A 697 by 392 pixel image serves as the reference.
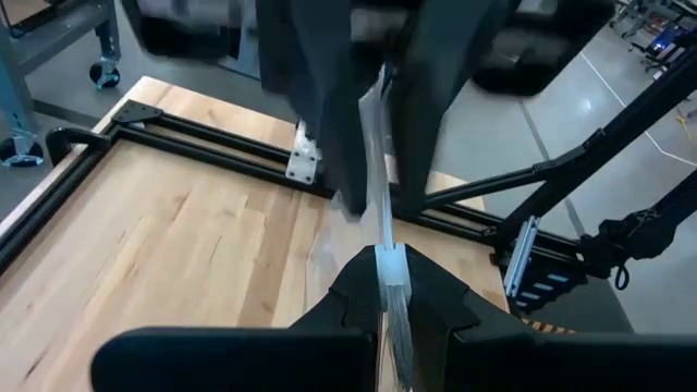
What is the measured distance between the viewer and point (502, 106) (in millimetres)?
3083

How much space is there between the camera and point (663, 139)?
12.735 feet

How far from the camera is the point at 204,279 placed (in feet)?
1.577

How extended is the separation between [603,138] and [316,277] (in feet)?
1.570

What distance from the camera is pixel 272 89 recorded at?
0.143m

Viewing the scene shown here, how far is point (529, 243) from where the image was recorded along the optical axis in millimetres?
646

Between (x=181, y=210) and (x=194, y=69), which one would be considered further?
(x=194, y=69)

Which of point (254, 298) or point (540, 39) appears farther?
point (254, 298)

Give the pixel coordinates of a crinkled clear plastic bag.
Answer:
[378, 233]

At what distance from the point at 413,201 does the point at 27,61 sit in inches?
59.26

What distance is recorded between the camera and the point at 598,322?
173.0 cm

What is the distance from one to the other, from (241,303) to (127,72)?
70.77 inches

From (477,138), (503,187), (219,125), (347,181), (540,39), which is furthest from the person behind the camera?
(477,138)

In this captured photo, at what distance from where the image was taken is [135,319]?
1.383ft

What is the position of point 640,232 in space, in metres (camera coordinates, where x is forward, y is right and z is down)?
(0.670, 0.558, 0.065)

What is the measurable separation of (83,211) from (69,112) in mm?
1366

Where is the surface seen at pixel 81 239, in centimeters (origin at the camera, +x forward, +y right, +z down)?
(45.9, -35.5, 5.3)

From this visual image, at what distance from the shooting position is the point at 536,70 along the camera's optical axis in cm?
16.3
